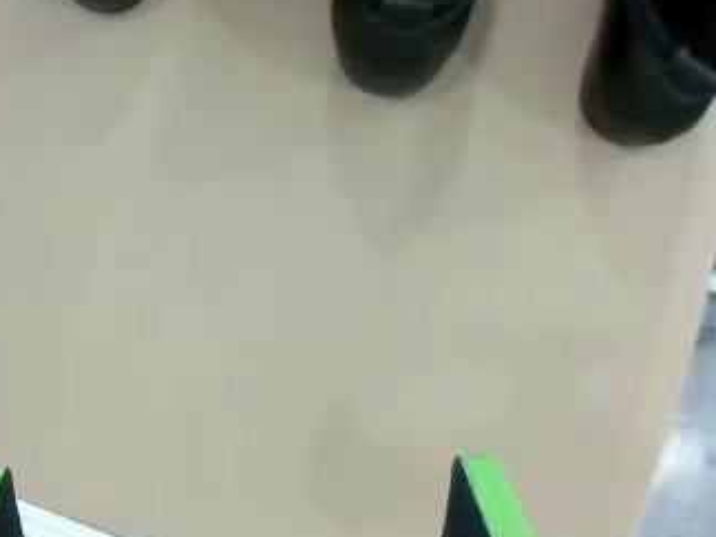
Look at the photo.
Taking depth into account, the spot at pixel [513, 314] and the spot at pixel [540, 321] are 2 cm apart.
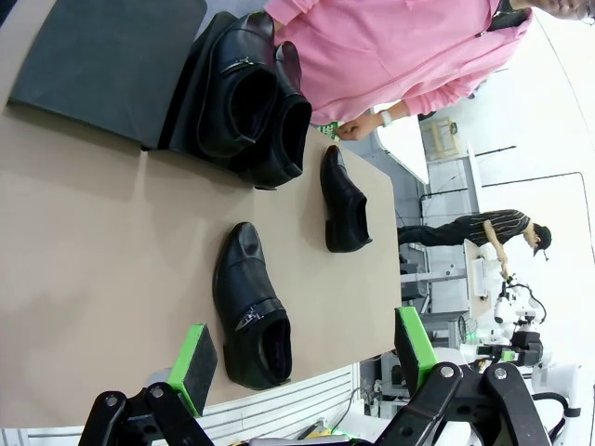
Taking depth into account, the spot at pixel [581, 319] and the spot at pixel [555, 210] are 135 cm apart.
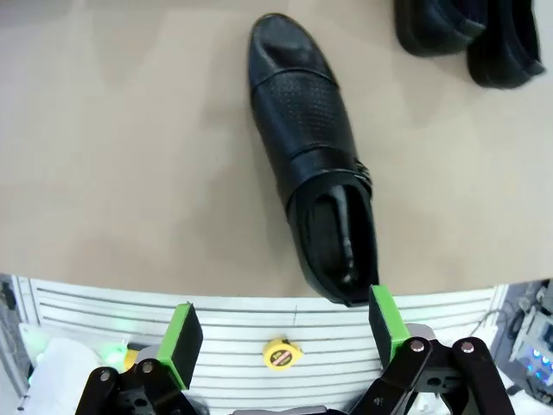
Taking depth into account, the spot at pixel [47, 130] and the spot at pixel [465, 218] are 51 cm apart.
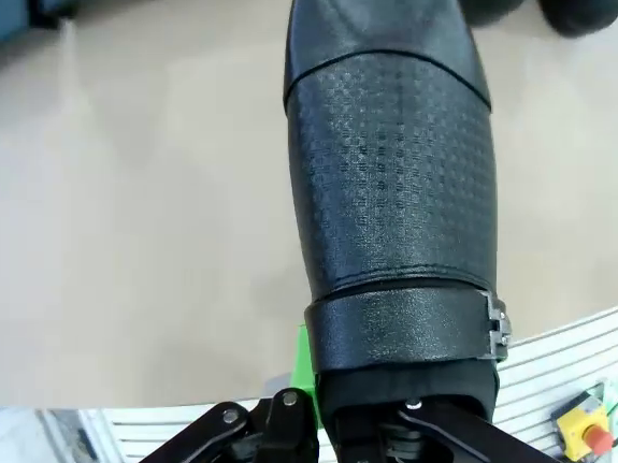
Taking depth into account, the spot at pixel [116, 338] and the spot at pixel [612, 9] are 54 cm apart.
